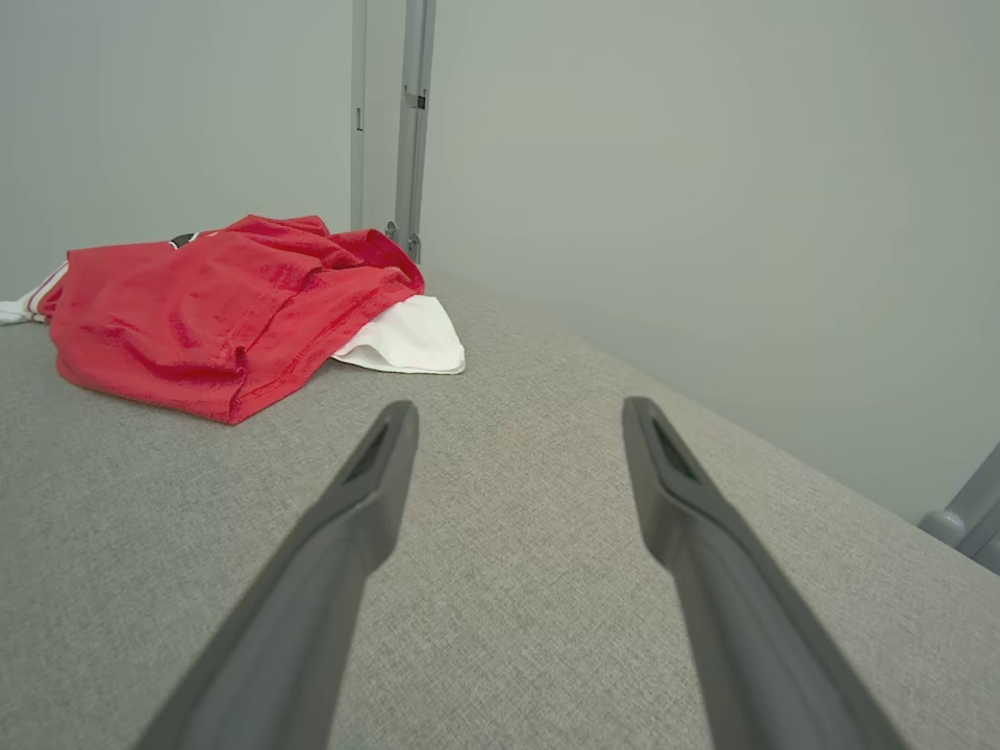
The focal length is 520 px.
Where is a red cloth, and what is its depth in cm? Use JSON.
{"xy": [197, 329], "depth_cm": 32.9}
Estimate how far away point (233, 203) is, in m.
0.784
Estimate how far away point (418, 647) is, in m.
0.201
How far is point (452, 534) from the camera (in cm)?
24.8
